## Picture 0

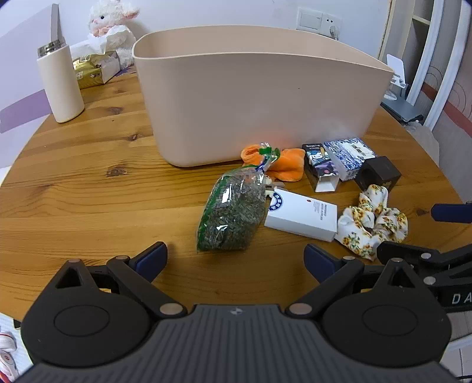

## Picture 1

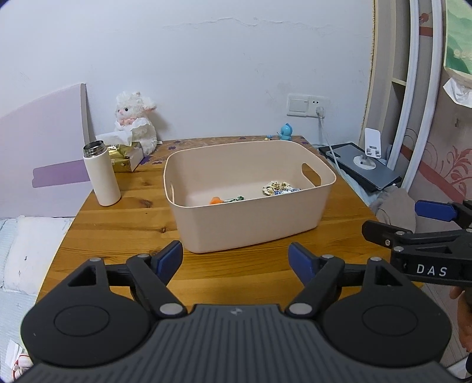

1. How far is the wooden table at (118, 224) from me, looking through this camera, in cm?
It's 42.8 centimetres away.
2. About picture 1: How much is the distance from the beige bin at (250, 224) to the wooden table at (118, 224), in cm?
I get 29.4 centimetres.
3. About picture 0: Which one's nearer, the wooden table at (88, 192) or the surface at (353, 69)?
The surface at (353, 69), I think.
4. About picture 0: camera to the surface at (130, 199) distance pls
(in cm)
Looks like 19.2 centimetres.
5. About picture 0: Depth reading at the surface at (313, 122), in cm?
About 20.5 centimetres.
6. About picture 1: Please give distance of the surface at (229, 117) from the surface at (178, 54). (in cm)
Around 30.9 centimetres.
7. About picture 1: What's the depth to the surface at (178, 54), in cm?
Estimated at 63.6 centimetres.
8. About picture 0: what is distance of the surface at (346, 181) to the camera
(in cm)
Its depth is about 22.0 centimetres.
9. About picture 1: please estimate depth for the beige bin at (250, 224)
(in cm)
About 33.7 centimetres.
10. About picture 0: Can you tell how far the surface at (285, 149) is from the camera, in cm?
21.6 centimetres or so.
